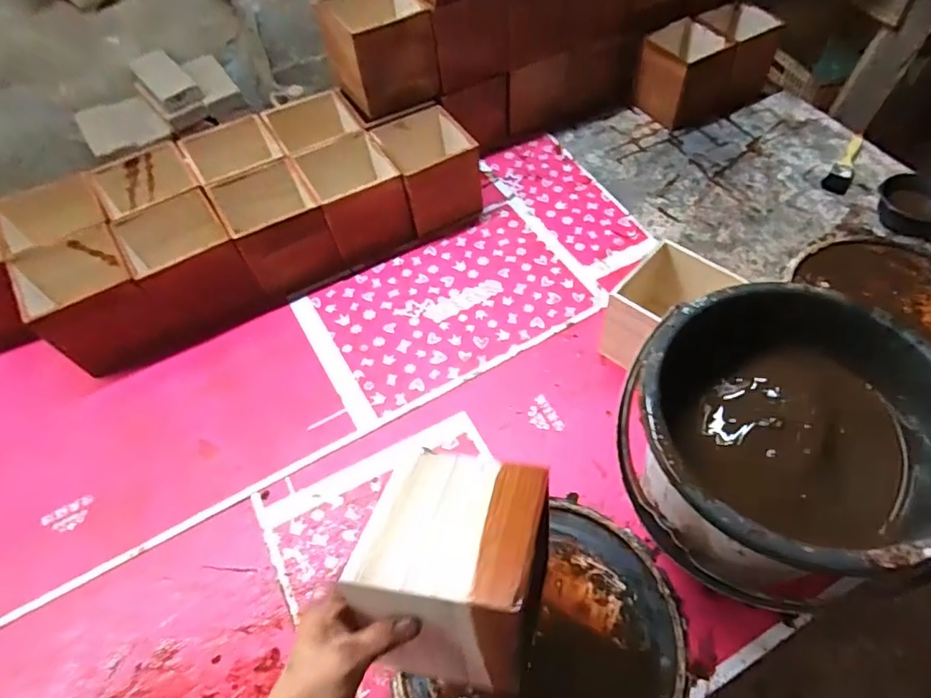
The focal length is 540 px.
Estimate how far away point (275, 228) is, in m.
0.766
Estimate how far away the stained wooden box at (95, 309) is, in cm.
73.6
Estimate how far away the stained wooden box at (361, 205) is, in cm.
85.7
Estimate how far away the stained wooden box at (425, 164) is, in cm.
88.2
